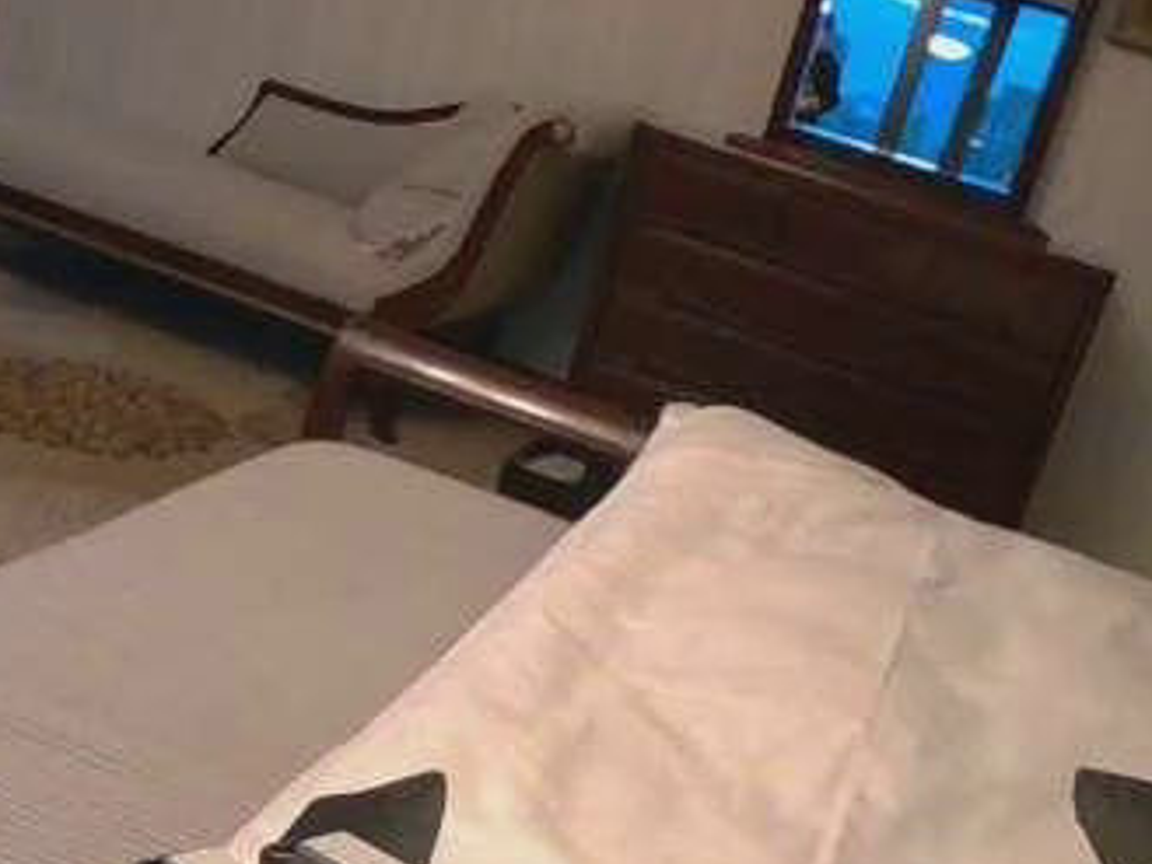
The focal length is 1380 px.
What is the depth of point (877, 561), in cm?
144.6
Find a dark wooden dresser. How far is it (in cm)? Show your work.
Position in the image: (898, 327)
Edge pixels: (612, 245), (1065, 392)
Apparent size = √((1065 - 612)² + (392 - 245)²) = 476 px
Physical size ≈ 110.6 cm
Depth = focal length × physical size / apparent size = 1380 × 110.6 / 476 = 320.6 cm
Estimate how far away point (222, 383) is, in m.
3.272
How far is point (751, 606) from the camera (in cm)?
123.6
